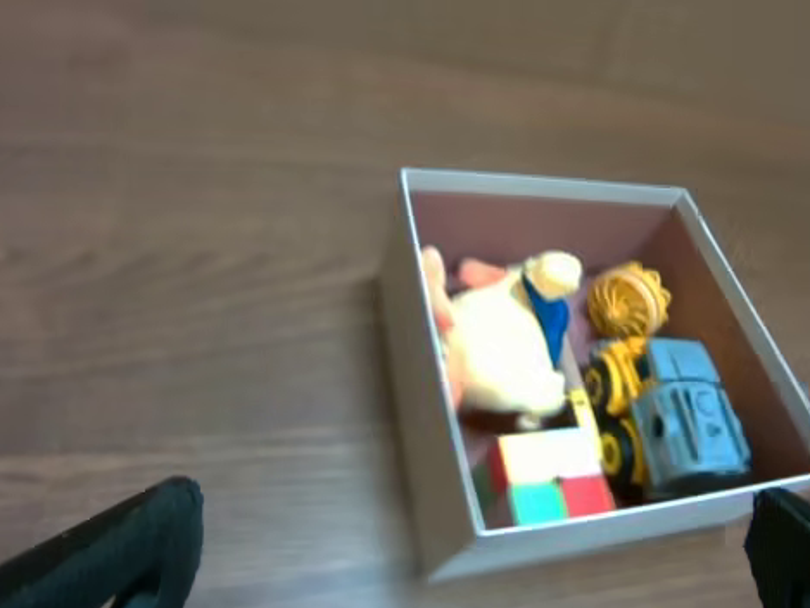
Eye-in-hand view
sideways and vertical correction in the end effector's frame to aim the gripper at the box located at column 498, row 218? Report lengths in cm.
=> 1.2cm right and 3.0cm down.
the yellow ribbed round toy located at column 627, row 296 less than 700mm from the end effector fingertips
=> Yes.
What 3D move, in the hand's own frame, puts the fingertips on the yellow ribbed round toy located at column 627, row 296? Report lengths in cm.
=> 9.7cm right, 8.2cm down and 26.1cm forward.
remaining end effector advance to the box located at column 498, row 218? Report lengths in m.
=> Roughly 0.261m.
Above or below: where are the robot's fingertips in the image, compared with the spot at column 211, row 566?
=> Above.
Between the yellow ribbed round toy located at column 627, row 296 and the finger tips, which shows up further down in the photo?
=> The finger tips.
